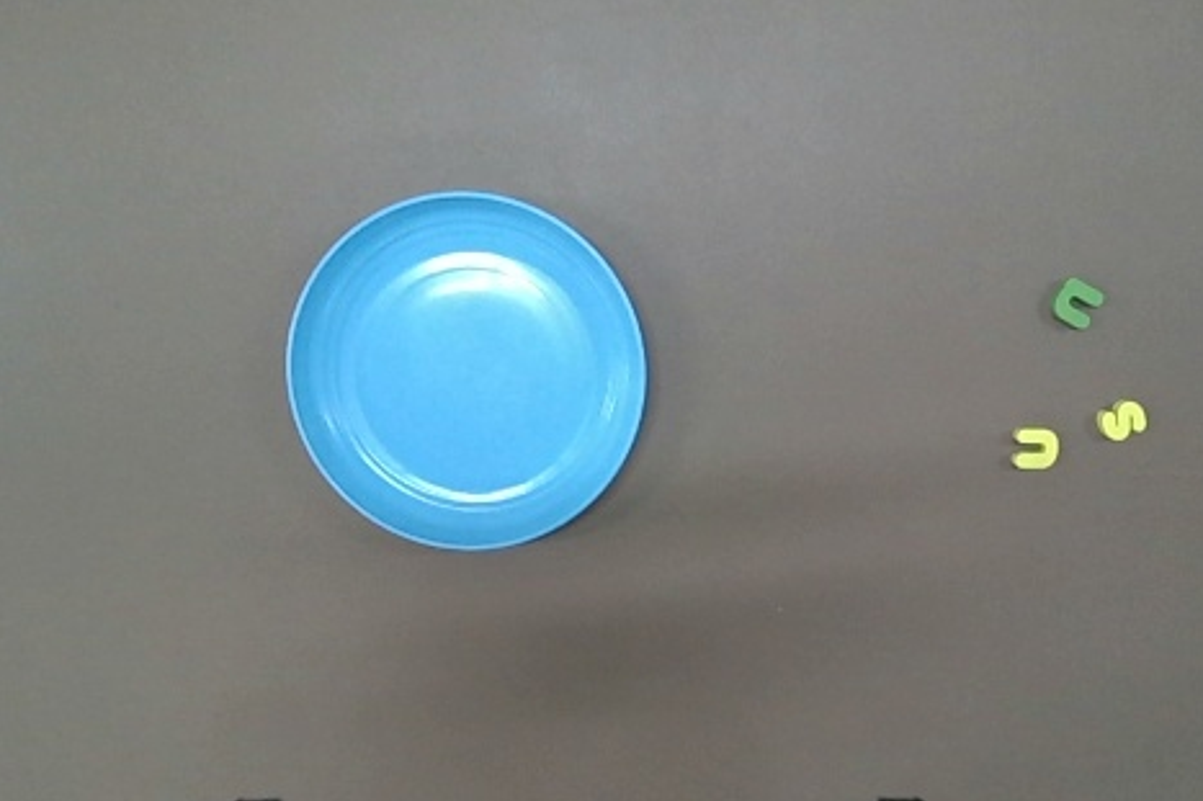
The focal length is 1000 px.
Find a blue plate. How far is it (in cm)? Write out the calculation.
Position in the image: (464, 367)
Opposite edges: (287, 372), (647, 372)
Size in the image = 647 − 287 = 360 px
Real size ≈ 19.9 cm
Distance = focal length × real size / size in the image = 1000 × 19.9 / 360 = 55.3 cm
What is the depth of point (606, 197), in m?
0.556
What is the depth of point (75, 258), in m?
0.561
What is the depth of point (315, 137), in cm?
55.1
